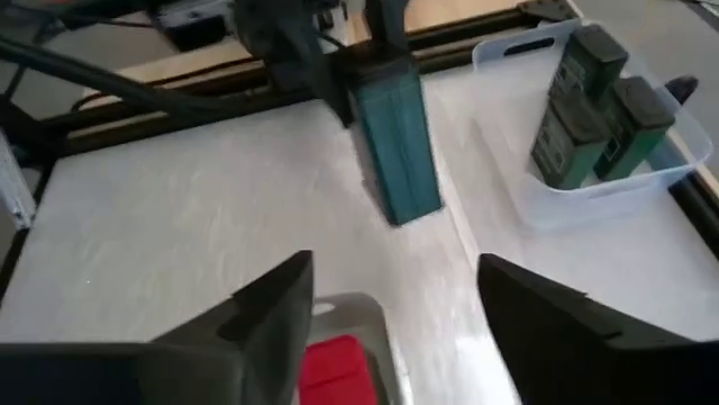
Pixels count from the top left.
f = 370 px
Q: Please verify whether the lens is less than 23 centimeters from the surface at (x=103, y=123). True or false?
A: False.
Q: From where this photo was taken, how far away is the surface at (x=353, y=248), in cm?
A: 38.1
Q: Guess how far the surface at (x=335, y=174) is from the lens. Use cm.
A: 43.3
